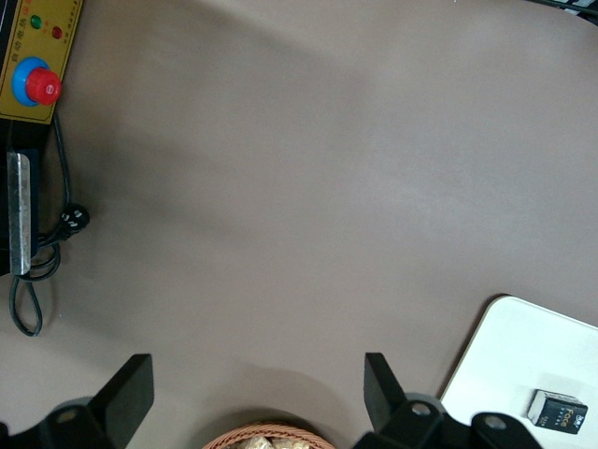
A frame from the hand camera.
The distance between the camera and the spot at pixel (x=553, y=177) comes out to 19.5 inches.
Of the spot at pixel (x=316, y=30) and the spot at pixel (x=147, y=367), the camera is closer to the spot at pixel (x=147, y=367).
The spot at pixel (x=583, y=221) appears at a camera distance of 20.0 inches.
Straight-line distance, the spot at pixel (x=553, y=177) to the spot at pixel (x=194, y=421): 25.0 inches.
